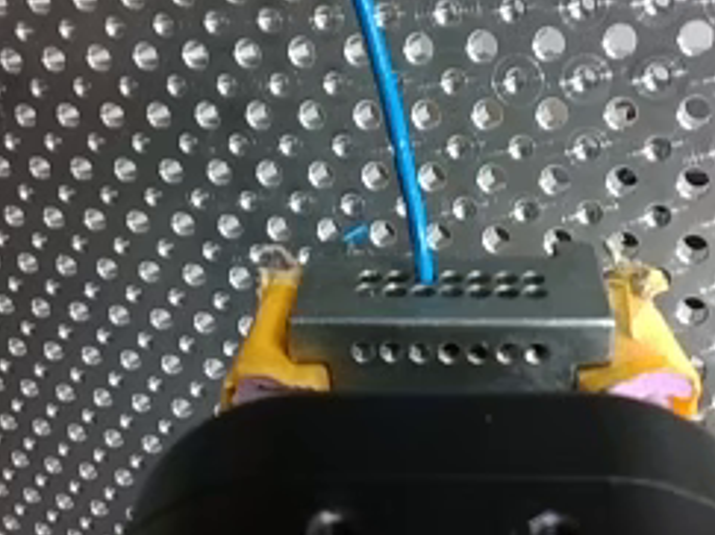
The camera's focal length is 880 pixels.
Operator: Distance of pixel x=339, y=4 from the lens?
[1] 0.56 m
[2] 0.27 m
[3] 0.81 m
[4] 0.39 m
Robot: 2
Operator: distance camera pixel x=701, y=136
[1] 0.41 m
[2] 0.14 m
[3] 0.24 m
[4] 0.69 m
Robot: 3
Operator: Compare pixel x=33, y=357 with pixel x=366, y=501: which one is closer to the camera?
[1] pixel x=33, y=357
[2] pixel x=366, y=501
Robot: 2
